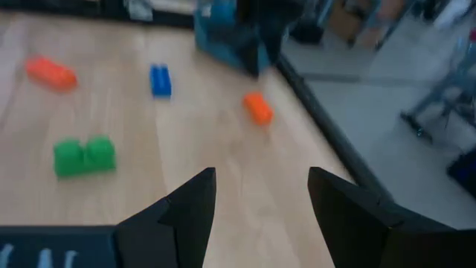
The blue block at (161,84) is how far from the camera, in cm? Digits only.
41
The green block at (78,160) is how far from the camera, in cm? Digits only.
28
How far sideways must you move the gripper to be aligned with the blue block at (161,84), in cm? Digits only. Positive means right.
-14
Which way, and how far, should the hand shift sideways to be centered on the green block at (78,160), in cm? Digits only. Positive means right.
-20
